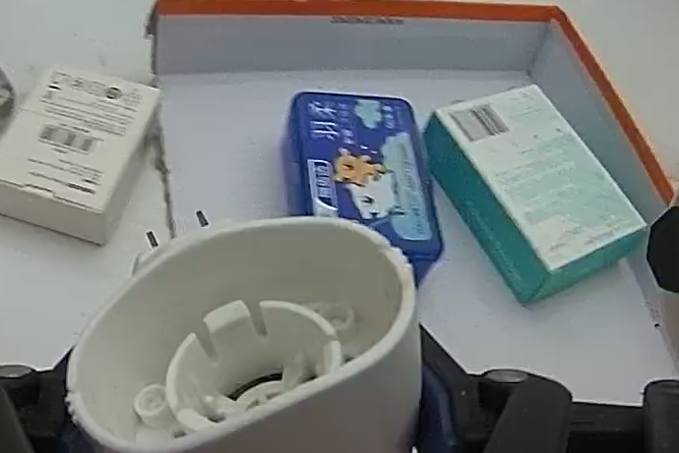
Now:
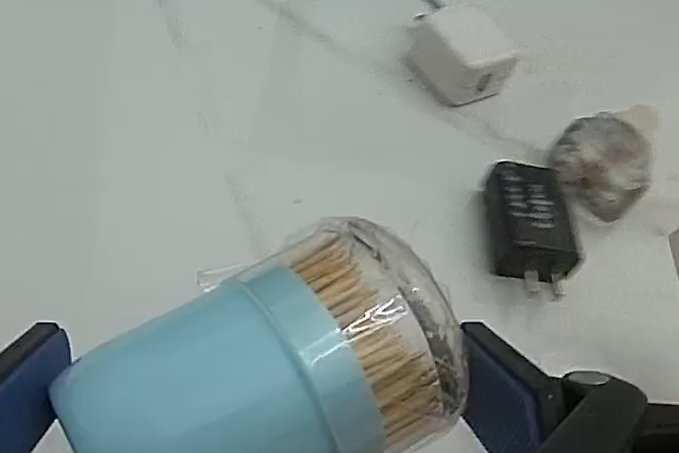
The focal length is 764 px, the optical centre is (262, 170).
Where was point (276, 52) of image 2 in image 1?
out of view
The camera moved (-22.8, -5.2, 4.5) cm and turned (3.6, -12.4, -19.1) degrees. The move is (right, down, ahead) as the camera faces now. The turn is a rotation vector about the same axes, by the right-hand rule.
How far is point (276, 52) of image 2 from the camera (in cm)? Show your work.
Match in image 1: out of view, so can't triangulate
Depth by eye ~ 35.4 cm
